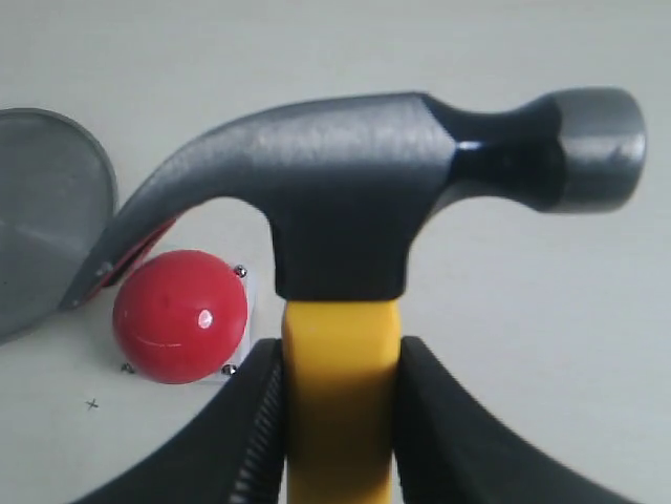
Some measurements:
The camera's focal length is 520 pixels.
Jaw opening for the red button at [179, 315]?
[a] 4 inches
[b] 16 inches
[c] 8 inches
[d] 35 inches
a
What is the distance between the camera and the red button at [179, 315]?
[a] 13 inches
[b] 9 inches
a
